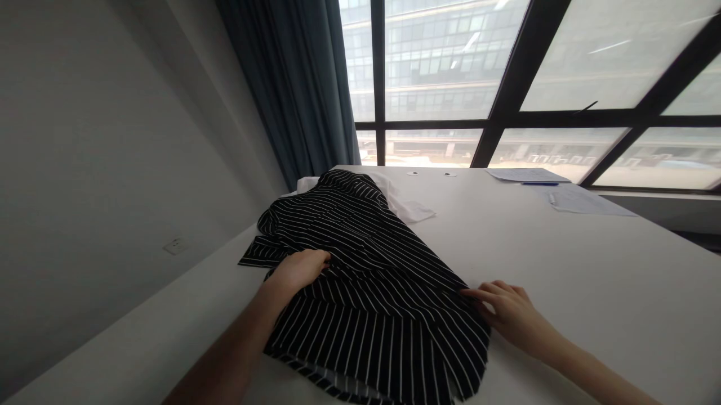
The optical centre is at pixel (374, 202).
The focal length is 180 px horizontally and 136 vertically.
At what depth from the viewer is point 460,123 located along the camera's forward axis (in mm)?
1304

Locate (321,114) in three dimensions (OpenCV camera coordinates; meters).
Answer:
(-0.380, -0.836, 1.254)

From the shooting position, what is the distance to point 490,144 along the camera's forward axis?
1.313m

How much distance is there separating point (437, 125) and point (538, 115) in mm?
681

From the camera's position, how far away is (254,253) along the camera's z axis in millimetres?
444

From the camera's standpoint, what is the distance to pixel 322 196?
52.7 cm

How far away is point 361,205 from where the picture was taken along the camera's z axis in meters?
0.481

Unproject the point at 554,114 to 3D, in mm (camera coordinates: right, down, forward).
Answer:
(1291, -837, 1263)

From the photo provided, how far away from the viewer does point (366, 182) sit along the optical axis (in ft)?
1.758

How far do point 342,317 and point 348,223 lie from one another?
23.8 cm

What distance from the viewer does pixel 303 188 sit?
2.001 feet

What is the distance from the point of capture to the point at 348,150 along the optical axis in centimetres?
132.8

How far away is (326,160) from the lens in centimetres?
146.1

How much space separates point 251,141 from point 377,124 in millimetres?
954

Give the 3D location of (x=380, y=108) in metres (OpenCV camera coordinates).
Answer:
(0.037, -0.904, 1.280)

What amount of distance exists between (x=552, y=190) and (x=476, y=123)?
83.8cm
